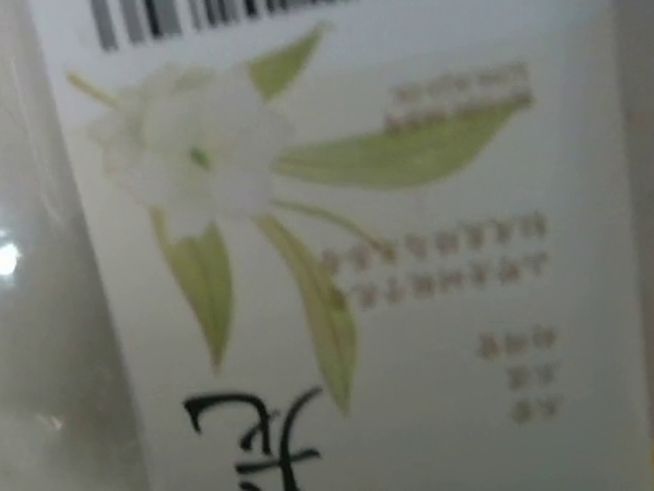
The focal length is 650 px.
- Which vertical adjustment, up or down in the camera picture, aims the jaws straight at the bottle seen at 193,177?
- up
